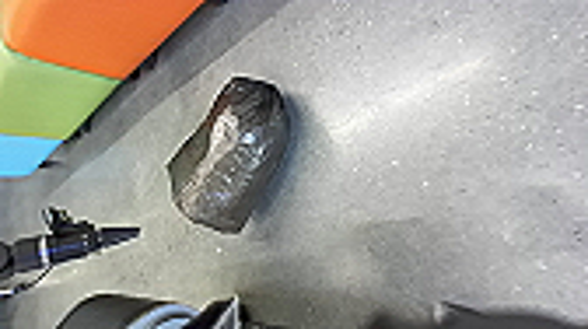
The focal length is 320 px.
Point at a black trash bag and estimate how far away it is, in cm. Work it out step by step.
Location: (222, 166)
Endpoints: (190, 218), (275, 90)
Size in pixels = sqrt((275 - 190)^2 + (218 - 90)^2) = 154 px
Real size ≈ 34.7 cm
Distance = focal length * real size / size in pixels = 320 * 34.7 / 154 = 72.1 cm
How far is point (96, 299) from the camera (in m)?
0.52
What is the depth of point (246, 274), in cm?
88.9
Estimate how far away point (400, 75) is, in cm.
66.4
